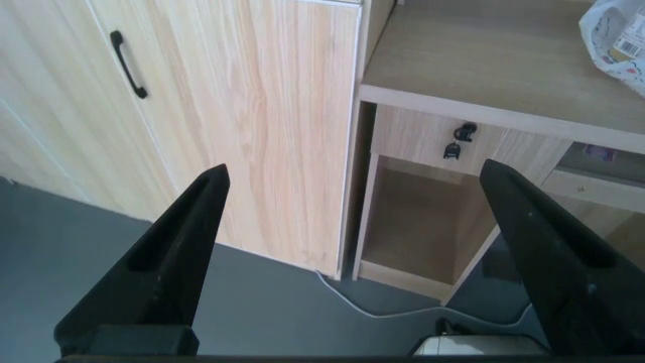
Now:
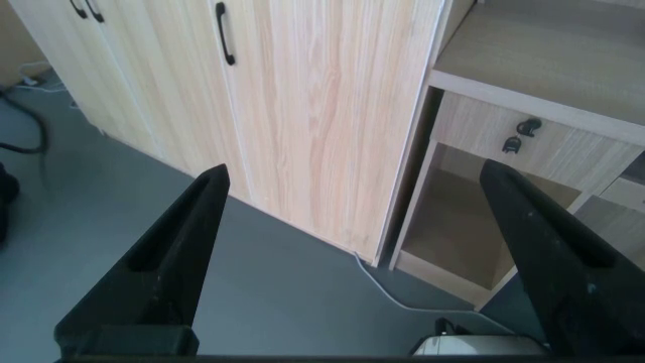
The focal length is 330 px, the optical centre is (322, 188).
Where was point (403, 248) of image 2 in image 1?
[363, 258]
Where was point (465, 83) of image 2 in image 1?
[396, 95]
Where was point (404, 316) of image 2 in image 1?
[374, 325]
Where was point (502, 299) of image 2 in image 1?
[465, 290]
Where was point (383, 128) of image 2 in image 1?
[321, 147]
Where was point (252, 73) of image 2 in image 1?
[169, 104]
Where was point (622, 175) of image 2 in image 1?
[556, 167]
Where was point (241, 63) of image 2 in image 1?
[154, 95]
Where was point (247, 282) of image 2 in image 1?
[206, 323]
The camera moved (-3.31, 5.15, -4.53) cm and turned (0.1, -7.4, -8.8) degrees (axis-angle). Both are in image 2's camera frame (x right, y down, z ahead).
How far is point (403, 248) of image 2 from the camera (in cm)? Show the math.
Same point in image 1: (363, 258)
Lens distortion: small
Without the rotation = (363, 258) rotated by (-0.1, 7.4, 8.8) degrees = (395, 269)
Disparity in y = 269 - 248 = 21 px
Pixels from centre = 269 - 188 = 81 px
Depth = (focal length * move down - pixels from centre * move ahead) / disparity = (330 * 5.15 - 81 * (-4.53)) / 21 = (1699.5 - (-366.93)) / 21 = 2066.43 / 21 = 98.4 cm
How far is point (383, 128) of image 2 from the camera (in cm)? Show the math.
Same point in image 1: (321, 147)
Lens distortion: small
Without the rotation = (321, 147) rotated by (-0.1, 7.4, 8.8) degrees = (370, 151)
Disparity in y = 151 - 128 = 23 px
Pixels from centre = 151 - 188 = -37 px
Depth = (focal length * move down - pixels from centre * move ahead) / disparity = (330 * 5.15 - (-37) * (-4.53)) / 23 = (1699.5 - 167.61) / 23 = 1531.89 / 23 = 66.6 cm
